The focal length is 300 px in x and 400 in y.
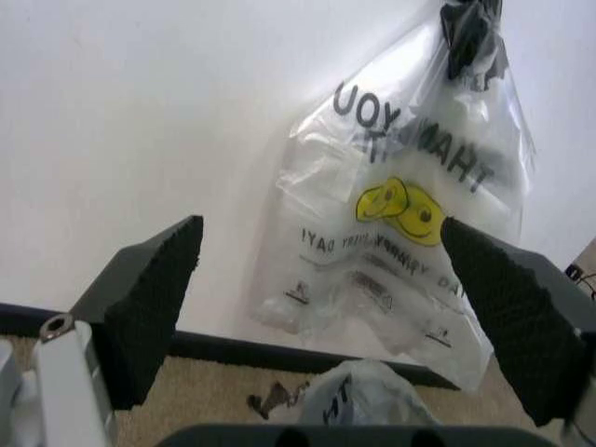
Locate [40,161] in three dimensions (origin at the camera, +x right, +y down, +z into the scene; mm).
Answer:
(-319, -65, 378)

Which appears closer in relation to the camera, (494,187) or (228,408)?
(494,187)

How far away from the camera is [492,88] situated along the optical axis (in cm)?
36.1

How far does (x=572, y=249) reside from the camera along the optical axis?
24.25 inches

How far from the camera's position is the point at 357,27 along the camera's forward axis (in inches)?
13.91

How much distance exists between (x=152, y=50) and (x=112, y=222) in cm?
19.9

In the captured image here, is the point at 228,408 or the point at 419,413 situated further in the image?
the point at 228,408

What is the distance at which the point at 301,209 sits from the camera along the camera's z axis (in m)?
0.396

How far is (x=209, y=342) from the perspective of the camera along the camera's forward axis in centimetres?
58.7

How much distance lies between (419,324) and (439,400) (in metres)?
0.402

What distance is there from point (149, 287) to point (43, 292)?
0.527 meters

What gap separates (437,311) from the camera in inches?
18.10

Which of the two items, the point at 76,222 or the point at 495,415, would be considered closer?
the point at 76,222

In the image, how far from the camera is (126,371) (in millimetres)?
79

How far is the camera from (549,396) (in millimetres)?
80

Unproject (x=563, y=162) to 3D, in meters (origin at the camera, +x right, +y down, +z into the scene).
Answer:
(0.449, -0.085, 0.500)

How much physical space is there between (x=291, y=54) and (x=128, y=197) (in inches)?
10.39

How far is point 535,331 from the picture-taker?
84 millimetres

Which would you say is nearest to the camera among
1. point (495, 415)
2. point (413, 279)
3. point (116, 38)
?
point (116, 38)

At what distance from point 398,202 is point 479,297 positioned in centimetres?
35.9

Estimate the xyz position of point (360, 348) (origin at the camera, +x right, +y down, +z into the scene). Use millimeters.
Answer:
(147, 198, 674)

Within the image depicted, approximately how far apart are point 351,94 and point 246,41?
131 millimetres

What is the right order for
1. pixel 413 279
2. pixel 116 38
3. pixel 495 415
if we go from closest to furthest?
pixel 116 38
pixel 413 279
pixel 495 415
